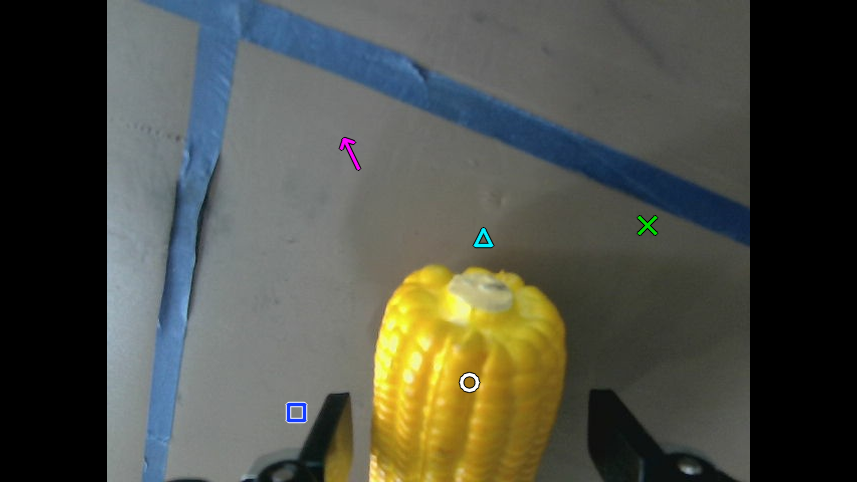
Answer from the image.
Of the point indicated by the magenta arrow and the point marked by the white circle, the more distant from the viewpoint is the point indicated by the magenta arrow.
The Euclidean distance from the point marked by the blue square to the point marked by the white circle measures 4.0 inches.
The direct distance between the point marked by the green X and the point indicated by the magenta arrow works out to 3.4 inches.
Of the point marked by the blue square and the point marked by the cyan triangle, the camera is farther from the point marked by the blue square.
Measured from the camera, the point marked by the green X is 5.1 inches away.
